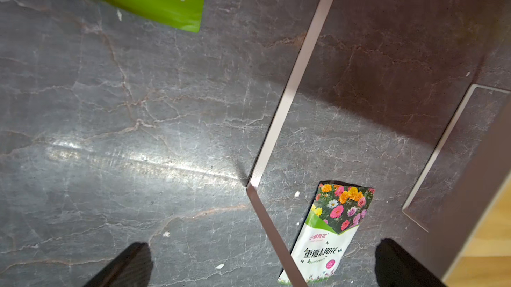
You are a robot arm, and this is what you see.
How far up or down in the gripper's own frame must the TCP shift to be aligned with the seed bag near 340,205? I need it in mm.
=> Move the gripper 142 mm down.
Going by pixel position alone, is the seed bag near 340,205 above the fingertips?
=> Yes.
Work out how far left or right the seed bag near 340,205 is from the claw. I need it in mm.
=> That's 101 mm right.
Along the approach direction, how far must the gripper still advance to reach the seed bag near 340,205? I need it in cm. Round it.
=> 16 cm forward.
